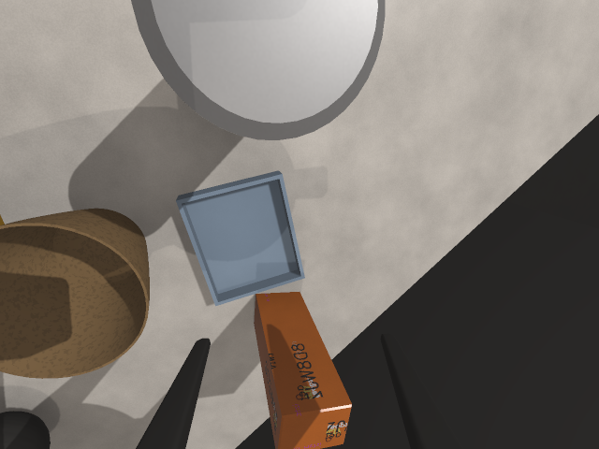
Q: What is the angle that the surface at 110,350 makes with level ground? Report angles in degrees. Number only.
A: 81
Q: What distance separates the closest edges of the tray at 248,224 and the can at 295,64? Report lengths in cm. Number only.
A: 3.4
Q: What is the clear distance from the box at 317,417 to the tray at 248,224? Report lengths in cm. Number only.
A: 0.8
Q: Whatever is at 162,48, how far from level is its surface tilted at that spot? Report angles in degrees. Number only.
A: 44
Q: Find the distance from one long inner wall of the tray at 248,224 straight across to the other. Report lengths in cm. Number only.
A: 6.3
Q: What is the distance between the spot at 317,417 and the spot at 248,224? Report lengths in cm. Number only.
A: 12.4
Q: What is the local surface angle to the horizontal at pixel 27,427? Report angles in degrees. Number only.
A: 78
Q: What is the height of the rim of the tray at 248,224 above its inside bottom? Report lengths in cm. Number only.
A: 1.1
